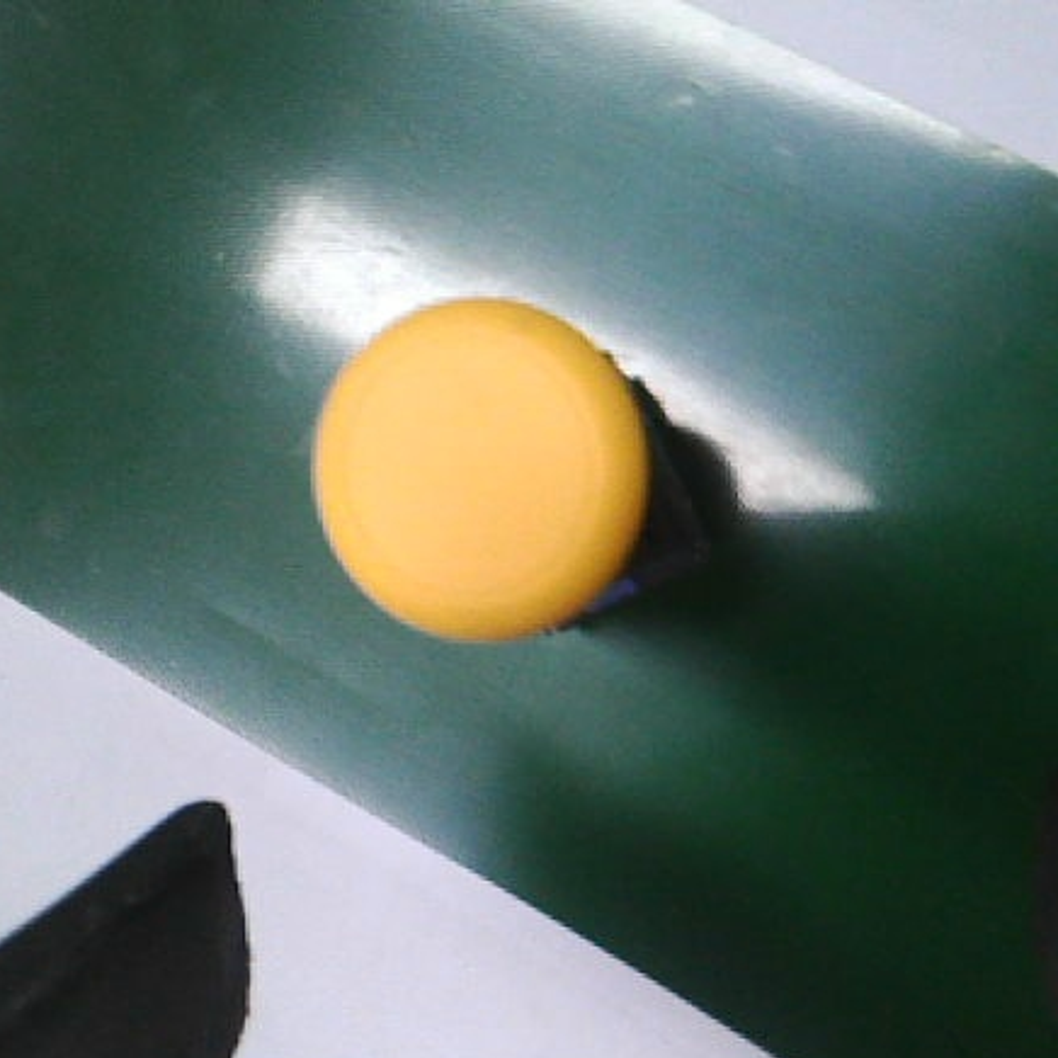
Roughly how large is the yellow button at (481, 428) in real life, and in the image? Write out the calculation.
Real size ~ 3.3 cm
Edge pixels: (481, 299), (481, 639)
Size in the image = 639 - 299 = 340 px
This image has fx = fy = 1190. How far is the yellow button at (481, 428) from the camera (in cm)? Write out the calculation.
Depth = focal length * real size / size in the image = 1190 * 3.3 / 340 = 11.6 cm
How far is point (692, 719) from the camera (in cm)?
20.3
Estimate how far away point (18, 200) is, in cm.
22.1
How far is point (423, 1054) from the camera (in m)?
0.282
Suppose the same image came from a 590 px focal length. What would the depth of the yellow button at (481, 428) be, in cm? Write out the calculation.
Depth = focal length * real size / size in the image = 590 * 3.3 / 340 = 5.7 cm
